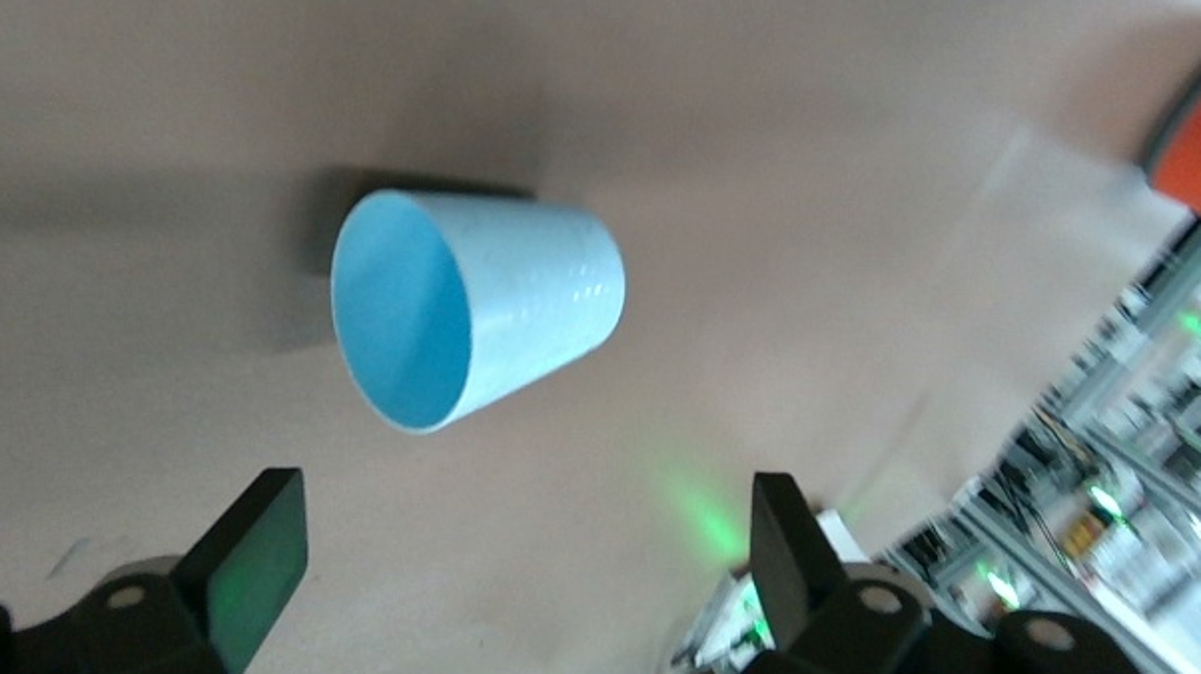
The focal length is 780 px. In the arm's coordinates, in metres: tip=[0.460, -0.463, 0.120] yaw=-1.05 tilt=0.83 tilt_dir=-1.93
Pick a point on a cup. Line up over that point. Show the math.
Cup: at (475, 306)
Where the gripper would land: (307, 216)
Error right in the image ≈ 0.026 m
Error up in the image ≈ -0.005 m
Image right, in the arm's axes = (cos(yaw), sin(yaw)) = (cos(-1.05), sin(-1.05)) = (0.498, -0.867)
Image up, in the arm's axes = (-sin(yaw), cos(yaw)) = (0.867, 0.498)
Move = error right · image right + error up · image up = 0.026 · (0.498, -0.867) + (-0.005) · (0.867, 0.498) = (0.009, -0.025) m
New position = tip + move = (0.460, -0.463) + (0.009, -0.025) = (0.469, -0.488) m
Distance to move = √(0.009² + (-0.025)²) = 0.027 m
Already lined up (within 0.02 m)? 0.027 ≥ 0.02, so no
